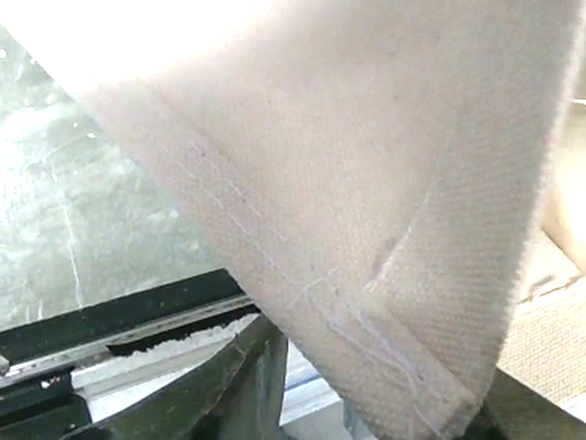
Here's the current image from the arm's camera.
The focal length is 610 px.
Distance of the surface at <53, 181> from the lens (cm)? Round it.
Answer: 27
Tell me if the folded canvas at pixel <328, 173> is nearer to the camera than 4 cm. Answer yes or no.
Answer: No
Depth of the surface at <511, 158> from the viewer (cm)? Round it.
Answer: 8
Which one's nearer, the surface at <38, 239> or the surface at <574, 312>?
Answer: surface at <574, 312>
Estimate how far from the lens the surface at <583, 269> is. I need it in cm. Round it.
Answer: 16
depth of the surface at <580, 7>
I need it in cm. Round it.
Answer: 7
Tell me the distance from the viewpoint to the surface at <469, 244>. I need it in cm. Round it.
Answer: 8
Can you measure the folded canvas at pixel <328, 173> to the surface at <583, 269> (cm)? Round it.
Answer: 9
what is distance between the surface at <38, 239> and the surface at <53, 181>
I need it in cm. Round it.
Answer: 3
